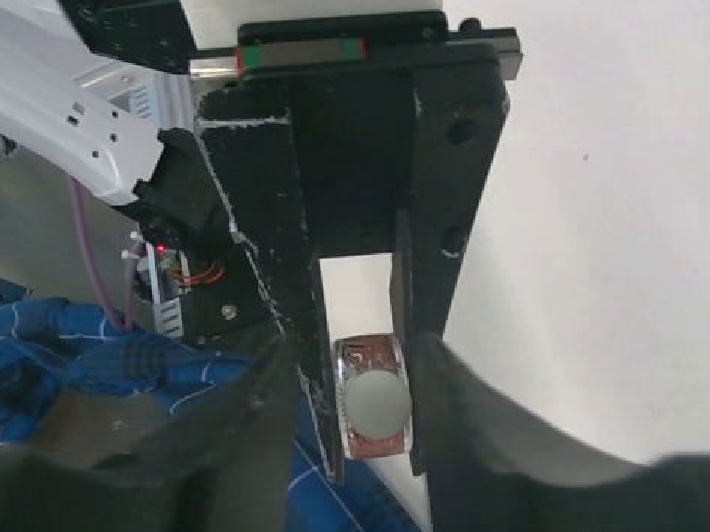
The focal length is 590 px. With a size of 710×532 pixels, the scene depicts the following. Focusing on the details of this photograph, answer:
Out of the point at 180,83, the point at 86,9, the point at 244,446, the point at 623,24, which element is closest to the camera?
the point at 244,446

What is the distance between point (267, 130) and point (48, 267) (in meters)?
0.601

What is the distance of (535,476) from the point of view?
64 millimetres

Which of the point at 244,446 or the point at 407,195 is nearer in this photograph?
the point at 244,446

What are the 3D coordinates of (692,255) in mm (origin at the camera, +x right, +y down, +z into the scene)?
(271, -8, 465)

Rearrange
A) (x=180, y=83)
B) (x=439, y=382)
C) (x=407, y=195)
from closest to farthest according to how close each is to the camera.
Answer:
(x=439, y=382) < (x=407, y=195) < (x=180, y=83)

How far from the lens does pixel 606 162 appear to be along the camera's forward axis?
20.32 inches

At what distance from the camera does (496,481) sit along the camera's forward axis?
0.245 ft

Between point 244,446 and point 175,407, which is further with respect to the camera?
point 175,407

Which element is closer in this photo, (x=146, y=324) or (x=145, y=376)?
(x=145, y=376)

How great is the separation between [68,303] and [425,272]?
0.476 m

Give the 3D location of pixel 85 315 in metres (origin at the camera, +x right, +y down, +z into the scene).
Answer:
(-0.240, 0.044, 0.524)

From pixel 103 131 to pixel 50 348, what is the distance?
214mm

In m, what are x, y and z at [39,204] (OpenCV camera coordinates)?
(-0.366, -0.072, 0.684)

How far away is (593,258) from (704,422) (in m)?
0.149

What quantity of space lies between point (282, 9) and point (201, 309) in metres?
0.458

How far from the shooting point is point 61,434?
0.559 m

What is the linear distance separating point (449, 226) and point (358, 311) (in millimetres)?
378

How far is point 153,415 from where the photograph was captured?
0.540m

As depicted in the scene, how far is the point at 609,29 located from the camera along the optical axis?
568mm

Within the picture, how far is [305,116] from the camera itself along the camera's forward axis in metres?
0.144

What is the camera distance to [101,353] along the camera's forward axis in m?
0.492

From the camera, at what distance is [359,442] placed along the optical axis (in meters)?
0.167
